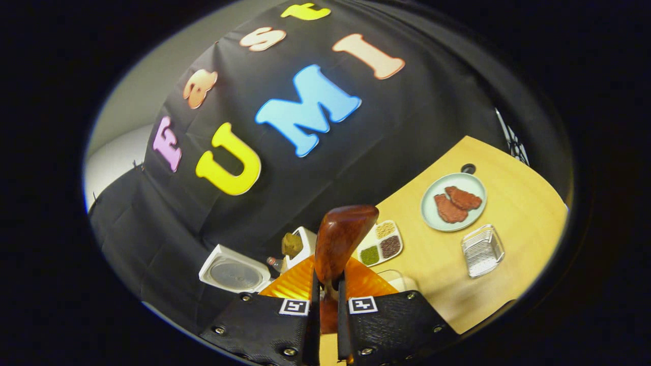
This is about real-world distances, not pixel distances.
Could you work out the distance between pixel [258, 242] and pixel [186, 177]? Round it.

approximately 59 centimeters

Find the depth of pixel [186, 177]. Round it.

approximately 64 centimeters

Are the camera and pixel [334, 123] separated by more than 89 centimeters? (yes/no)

no

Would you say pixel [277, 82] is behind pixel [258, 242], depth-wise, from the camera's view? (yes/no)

no

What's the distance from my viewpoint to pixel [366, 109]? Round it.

approximately 51 centimeters

